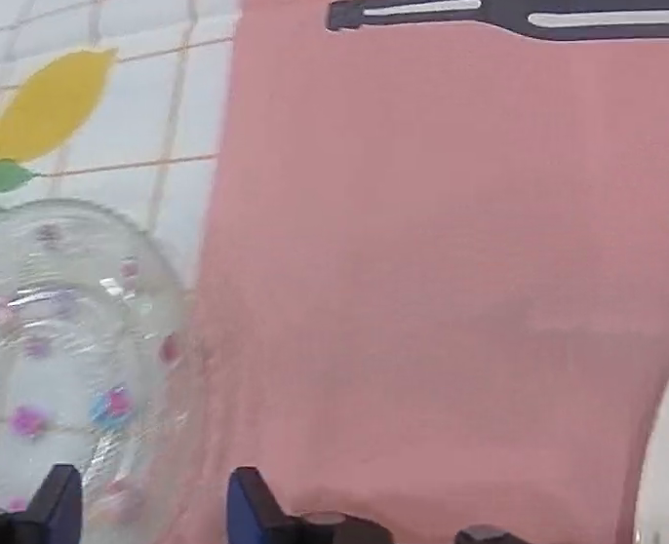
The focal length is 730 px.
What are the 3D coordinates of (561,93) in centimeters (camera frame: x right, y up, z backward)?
(6.6, 5.0, -19.7)

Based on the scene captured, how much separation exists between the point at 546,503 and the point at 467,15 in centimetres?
14.2

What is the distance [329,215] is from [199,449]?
0.074 meters

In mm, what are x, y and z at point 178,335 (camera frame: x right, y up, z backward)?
(-45, -18, -208)

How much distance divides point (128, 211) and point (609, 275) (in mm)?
150

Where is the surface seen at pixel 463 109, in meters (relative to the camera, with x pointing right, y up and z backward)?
(0.038, 0.046, -0.205)

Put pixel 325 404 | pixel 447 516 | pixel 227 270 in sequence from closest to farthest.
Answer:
pixel 447 516 → pixel 325 404 → pixel 227 270

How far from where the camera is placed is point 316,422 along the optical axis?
0.609 ft

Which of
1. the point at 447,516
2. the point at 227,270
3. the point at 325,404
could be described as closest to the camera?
the point at 447,516

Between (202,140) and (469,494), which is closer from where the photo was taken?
(469,494)

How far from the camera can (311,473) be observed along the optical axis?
18.1 centimetres

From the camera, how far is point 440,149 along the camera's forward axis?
0.666 ft

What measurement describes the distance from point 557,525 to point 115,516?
12.0cm

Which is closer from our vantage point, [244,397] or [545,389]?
[545,389]

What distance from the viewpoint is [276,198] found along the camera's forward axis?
8.43 inches

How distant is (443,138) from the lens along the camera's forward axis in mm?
204

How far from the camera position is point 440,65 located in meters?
0.213

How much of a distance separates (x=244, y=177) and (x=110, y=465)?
0.312 feet

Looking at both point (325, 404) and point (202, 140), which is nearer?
point (325, 404)

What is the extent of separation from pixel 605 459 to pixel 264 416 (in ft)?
0.291

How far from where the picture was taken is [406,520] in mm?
169

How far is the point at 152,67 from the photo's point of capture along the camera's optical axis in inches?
9.97

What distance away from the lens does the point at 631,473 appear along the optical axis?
15.7 cm
